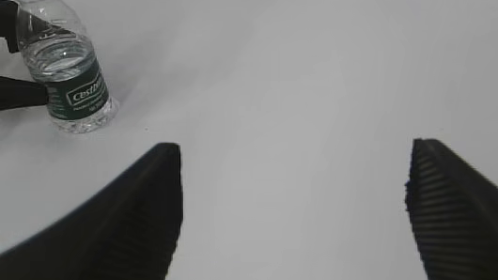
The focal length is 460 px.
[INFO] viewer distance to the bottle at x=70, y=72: 43 centimeters
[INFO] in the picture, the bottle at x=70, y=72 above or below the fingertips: above
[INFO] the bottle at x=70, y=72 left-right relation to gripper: left
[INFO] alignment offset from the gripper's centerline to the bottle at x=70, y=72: 21 centimeters to the left and 10 centimeters down
